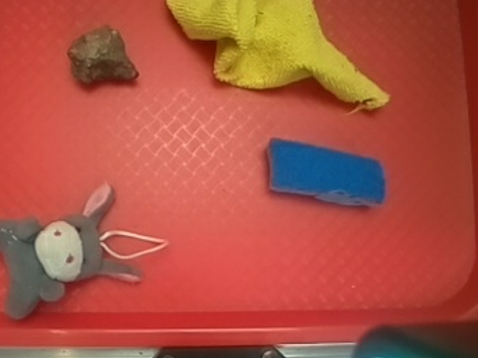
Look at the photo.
Q: I'm curious, is the blue sponge narrower than 4 centimetres? (Y/N)
A: Y
Q: camera fixed. does the blue sponge move left or right to get centred horizontally?
A: left
